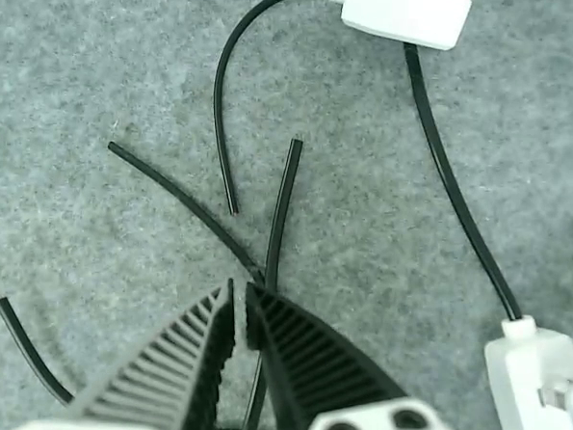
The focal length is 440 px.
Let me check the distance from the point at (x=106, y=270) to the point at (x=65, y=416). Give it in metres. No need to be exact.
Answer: 0.10 m.
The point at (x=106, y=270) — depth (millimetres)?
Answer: 167 mm.
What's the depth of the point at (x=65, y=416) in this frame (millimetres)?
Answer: 73 mm.
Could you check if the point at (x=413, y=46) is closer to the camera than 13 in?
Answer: Yes.
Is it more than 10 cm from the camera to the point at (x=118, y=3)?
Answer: Yes.
